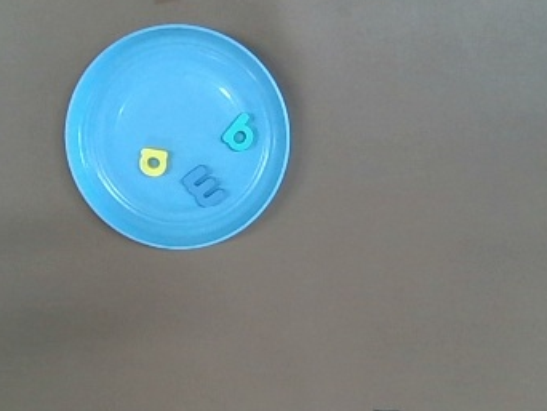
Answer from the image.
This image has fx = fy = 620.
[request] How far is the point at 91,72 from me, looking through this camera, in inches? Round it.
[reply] about 21 in
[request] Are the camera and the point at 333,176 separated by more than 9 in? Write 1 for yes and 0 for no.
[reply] 1
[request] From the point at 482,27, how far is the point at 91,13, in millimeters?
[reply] about 349 mm
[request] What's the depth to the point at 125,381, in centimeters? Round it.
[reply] about 60 cm
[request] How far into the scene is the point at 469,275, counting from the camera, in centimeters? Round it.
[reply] about 61 cm
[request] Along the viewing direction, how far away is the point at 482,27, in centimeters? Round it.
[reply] about 56 cm
